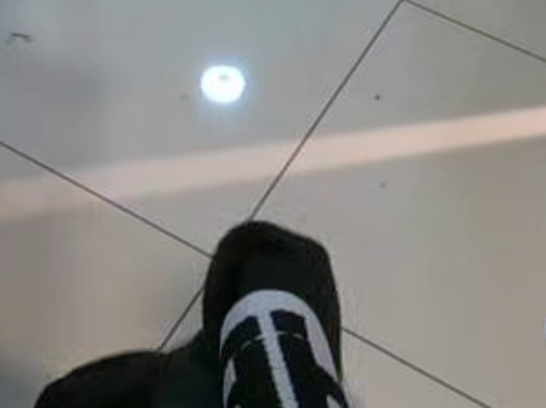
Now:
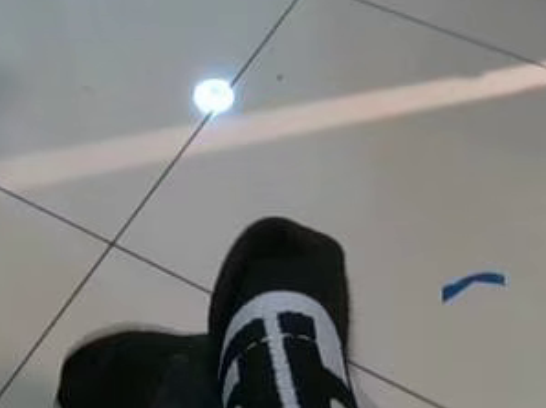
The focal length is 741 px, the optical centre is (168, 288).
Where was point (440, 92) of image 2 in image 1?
[537, 121]
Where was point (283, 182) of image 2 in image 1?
[386, 205]
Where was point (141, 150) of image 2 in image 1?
[243, 165]
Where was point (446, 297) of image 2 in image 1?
out of view
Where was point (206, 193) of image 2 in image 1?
[310, 212]
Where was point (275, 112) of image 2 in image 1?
[376, 132]
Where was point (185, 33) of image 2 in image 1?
[281, 45]
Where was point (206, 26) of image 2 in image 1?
[301, 38]
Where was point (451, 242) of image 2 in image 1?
out of view
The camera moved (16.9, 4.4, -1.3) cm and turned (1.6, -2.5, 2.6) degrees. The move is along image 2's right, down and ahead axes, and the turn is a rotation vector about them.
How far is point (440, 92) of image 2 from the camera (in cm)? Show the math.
In image 1: (537, 121)
Lens distortion: small
Without the rotation = (537, 121) rotated by (-1.6, 2.5, -2.6) degrees = (568, 122)
Shift in x = 568 - 440 = 128 px
Pixels from centre = 568 - 168 = 400 px
Depth = (focal length · move right - pixels from centre · move ahead) / shift = (741 · 16.9 - 400 · (-1.3)) / 128 = (12522.9 - (-520)) / 128 = 13042.9 / 128 = 101.9 cm
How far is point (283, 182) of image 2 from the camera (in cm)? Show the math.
In image 1: (386, 205)
Lens distortion: small
Without the rotation = (386, 205) rotated by (-1.6, 2.5, -2.6) degrees = (417, 214)
Shift in x = 417 - 283 = 134 px
Pixels from centre = 417 - 168 = 249 px
Depth = (focal length · move right - pixels from centre · move ahead) / shift = (741 · 16.9 - 249 · (-1.3)) / 134 = (12522.9 - (-323.7)) / 134 = 12846.6 / 134 = 95.9 cm
